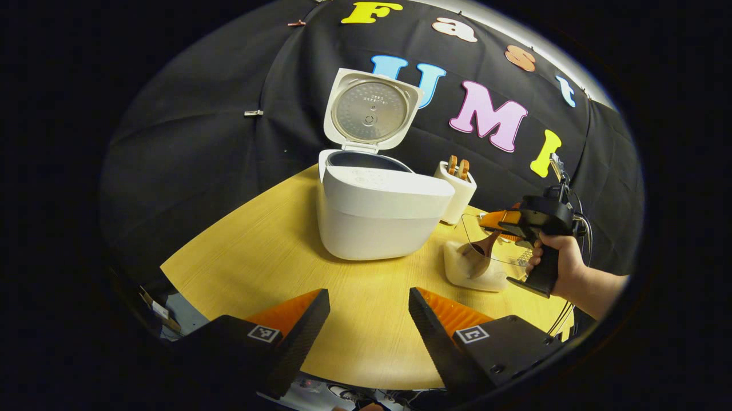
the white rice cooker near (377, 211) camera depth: 0.250 metres
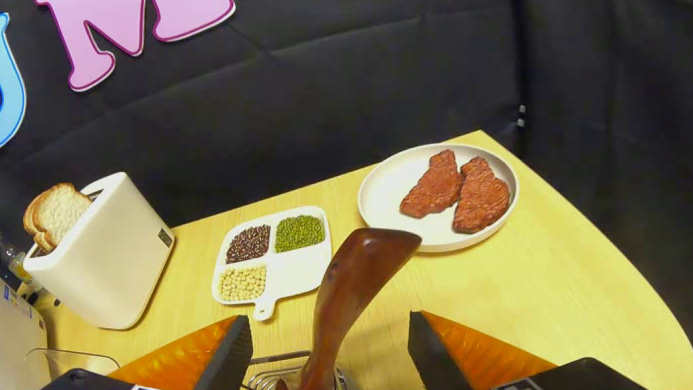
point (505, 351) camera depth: 0.096 metres
